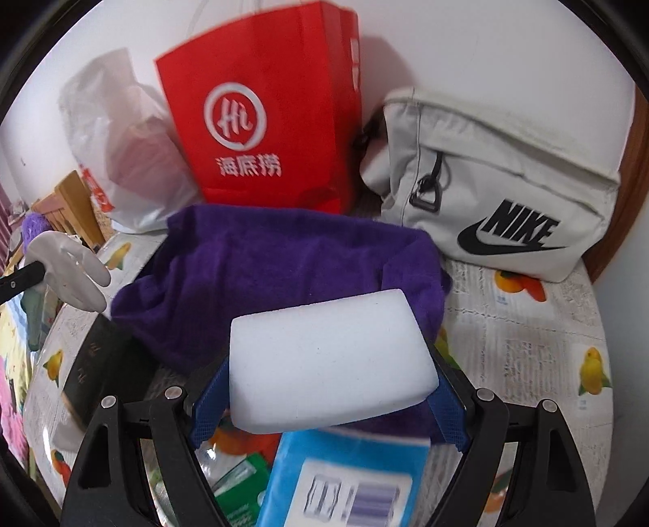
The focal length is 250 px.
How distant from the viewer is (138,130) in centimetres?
24.2

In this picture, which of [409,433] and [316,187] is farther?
[316,187]

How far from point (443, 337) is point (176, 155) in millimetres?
441

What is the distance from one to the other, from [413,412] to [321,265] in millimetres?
180

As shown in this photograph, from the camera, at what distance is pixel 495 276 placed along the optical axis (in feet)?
0.836

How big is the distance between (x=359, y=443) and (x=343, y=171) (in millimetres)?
259

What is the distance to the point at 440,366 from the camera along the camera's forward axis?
86mm

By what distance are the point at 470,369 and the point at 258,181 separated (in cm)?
31.2

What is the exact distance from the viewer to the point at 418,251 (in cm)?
23.9

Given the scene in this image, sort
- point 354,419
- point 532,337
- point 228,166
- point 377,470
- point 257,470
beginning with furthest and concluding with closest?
point 228,166, point 532,337, point 257,470, point 377,470, point 354,419

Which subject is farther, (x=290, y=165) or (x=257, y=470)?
(x=290, y=165)

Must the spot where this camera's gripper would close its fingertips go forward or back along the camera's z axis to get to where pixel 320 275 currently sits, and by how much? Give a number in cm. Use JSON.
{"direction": "forward", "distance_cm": 13.8}

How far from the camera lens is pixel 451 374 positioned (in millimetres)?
81

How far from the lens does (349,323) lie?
100 millimetres

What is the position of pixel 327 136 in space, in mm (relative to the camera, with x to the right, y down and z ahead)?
(-3, -139, 223)

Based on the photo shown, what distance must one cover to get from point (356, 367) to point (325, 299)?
16.1cm

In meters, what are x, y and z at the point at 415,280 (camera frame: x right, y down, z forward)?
(0.077, 0.005, 0.216)

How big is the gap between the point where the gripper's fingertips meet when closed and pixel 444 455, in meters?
0.145

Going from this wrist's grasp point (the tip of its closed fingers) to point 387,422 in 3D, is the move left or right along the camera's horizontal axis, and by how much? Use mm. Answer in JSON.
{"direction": "right", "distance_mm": 36}

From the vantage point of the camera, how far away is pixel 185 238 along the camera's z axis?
311 millimetres

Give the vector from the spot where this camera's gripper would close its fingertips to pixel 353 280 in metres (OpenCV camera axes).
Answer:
(0.024, -0.031, 0.130)

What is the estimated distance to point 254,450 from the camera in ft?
0.533

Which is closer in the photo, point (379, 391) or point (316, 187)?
point (379, 391)

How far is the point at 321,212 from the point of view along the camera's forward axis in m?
0.284

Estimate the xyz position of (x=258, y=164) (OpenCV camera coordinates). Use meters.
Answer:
(-0.084, -0.130, 0.266)

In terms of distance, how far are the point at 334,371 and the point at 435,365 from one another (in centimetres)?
4.1

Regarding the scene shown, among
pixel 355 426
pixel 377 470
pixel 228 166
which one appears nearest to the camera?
pixel 377 470
